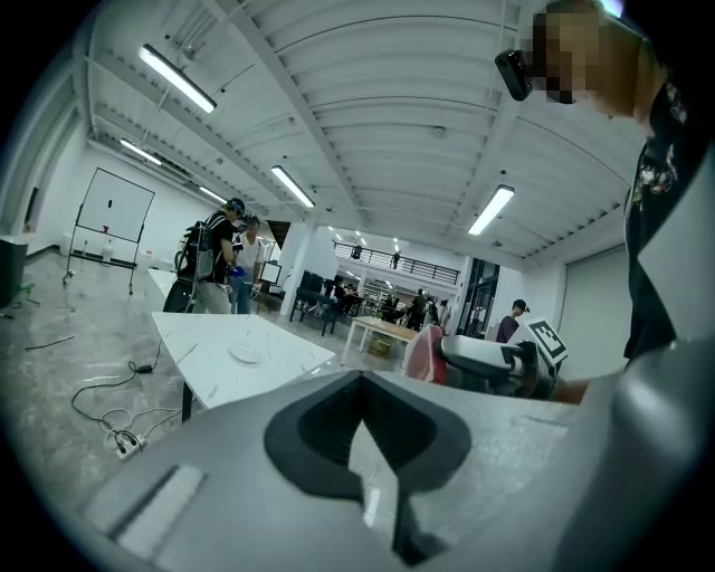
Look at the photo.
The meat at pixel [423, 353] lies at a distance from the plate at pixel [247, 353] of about 0.72 m.
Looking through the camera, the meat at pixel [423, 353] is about 0.16 m away.
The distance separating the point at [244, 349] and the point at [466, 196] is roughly 2.92 m.
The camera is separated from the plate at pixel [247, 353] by 0.60 m.
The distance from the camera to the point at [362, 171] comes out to 2.35 m.
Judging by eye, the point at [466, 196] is 2.01 m from the camera.
